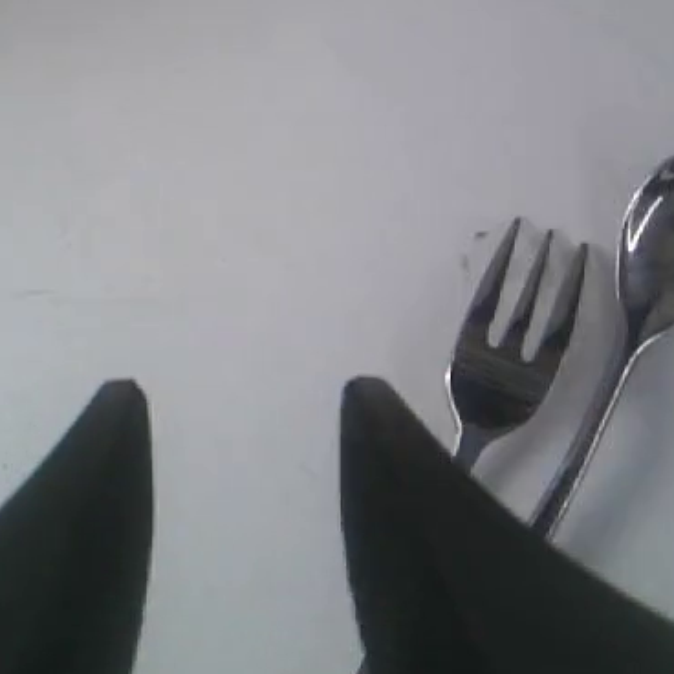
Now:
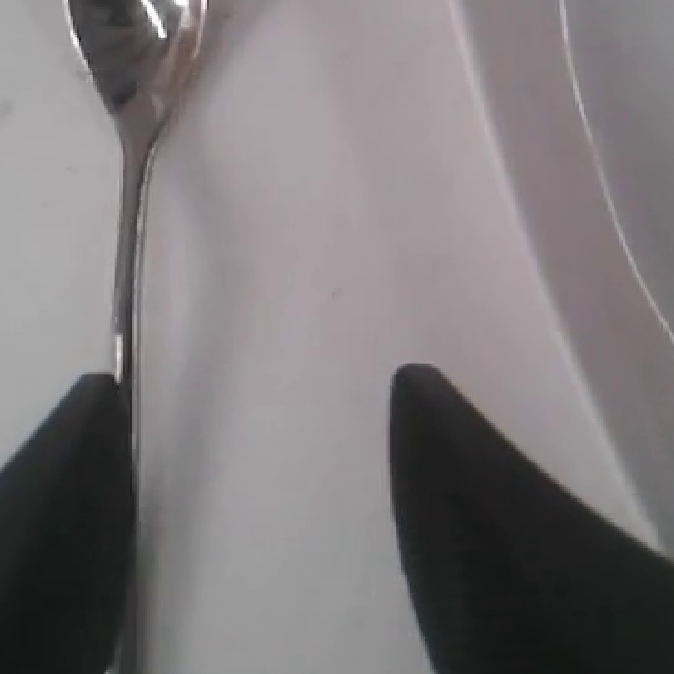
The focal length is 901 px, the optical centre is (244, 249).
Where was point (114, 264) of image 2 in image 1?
[581, 435]
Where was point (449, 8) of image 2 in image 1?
out of view
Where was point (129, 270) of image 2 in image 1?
[594, 445]
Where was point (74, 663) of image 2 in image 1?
on the gripper
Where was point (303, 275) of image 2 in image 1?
out of view
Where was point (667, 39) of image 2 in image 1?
out of view
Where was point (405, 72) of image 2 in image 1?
out of view
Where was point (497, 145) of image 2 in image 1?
out of view
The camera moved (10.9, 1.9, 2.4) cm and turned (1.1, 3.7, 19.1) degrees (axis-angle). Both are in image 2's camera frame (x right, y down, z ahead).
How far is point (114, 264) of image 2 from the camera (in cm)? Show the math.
Same point in image 1: (581, 435)
Lens distortion: small
With the camera's turn undone = (581, 435) rotated by (-1.1, -3.7, -19.1) degrees = (562, 339)
Parallax in x = 562 − 114 = 448 px
Pixels from centre = 562 − 244 = 318 px
Depth = (focal length × move right − pixels from centre × move ahead) ÷ parallax = (901 × 10.9 − 318 × 2.4) ÷ 448 = (9820.9 − 763.2) ÷ 448 = 9057.7 ÷ 448 = 20.2 cm
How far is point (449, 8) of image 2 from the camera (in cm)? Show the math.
Same point in image 1: out of view, so can't triangulate
Depth ≈ 20.5 cm
